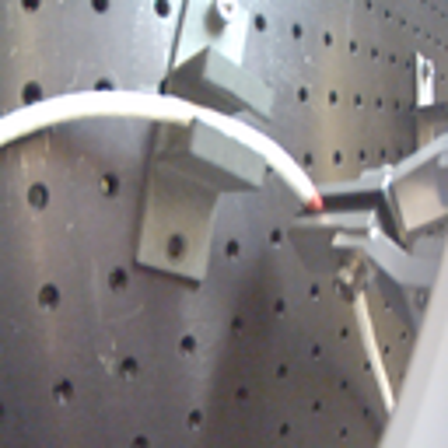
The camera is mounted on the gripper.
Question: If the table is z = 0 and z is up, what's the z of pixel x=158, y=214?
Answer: It's 0 mm up.

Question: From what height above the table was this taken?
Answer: The camera is at 117 mm.

